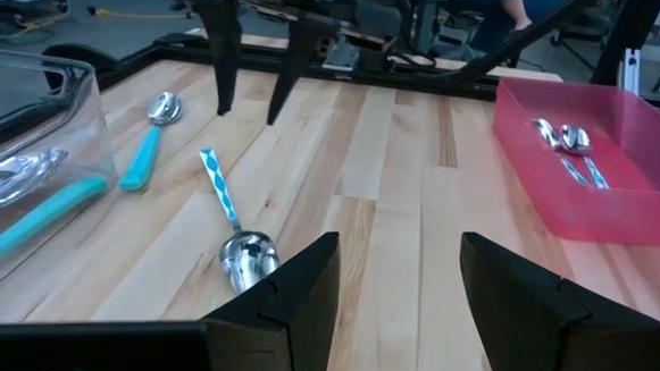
1. What left-right shift would put the TCP in line with the teal-and-white patterned handle @ (208, 154)? I need it in cm. No need to be exact. Spell it out.
Left eighteen centimetres.
2. Can you confirm the teal-striped handle @ (86, 187) lies to the right of the end effector?
No.
3. What's the fingertip-to-target distance if the target is the spoon @ (165, 108)? I need it in cm. No need to be exact. Spell it out.
Forty-four centimetres.
4. What's the along-axis gap between the gripper tips and the teal-and-white patterned handle @ (208, 154)? I need it in cm. No need to be exact. Spell it out.
Twenty-eight centimetres.
